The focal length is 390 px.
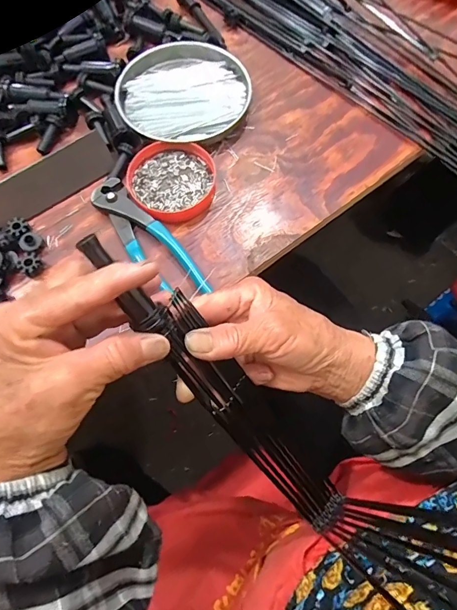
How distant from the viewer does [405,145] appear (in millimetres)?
384

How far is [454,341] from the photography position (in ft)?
0.88

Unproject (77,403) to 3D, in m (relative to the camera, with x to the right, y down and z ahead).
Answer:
(-0.079, 0.051, 0.204)

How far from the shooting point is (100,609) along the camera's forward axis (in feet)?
0.73

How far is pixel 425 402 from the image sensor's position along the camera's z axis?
265 millimetres

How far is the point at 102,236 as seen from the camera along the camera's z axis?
358 mm

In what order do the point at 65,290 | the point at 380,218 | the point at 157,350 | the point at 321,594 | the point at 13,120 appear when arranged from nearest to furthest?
the point at 65,290, the point at 157,350, the point at 321,594, the point at 13,120, the point at 380,218

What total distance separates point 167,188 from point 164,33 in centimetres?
19.2

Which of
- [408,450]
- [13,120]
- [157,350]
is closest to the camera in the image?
[157,350]

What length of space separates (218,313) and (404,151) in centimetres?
26.4

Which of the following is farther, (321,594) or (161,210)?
(161,210)

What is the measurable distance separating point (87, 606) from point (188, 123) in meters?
0.39

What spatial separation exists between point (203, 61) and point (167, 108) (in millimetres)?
82

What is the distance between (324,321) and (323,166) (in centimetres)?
17.9

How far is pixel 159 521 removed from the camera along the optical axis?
0.45 metres

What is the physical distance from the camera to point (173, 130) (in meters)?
0.38

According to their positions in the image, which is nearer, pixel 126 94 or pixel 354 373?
pixel 354 373

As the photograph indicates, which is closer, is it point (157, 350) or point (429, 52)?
point (157, 350)

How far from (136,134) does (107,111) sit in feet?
0.14

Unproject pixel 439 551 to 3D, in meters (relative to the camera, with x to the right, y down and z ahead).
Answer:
(0.116, 0.135, 0.213)

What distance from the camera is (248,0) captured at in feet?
1.47

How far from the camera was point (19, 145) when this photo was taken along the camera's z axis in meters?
0.39

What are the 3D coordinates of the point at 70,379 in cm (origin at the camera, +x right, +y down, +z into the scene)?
(-8.2, 3.8, 20.2)
